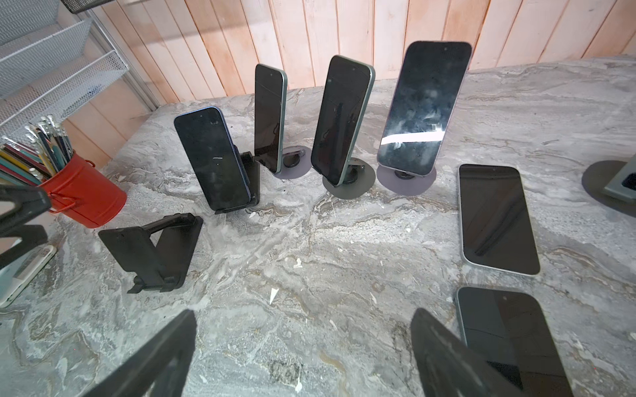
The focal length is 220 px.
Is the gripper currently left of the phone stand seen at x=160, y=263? No
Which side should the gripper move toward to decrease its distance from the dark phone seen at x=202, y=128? Left
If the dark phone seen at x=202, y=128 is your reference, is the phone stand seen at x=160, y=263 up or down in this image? Down
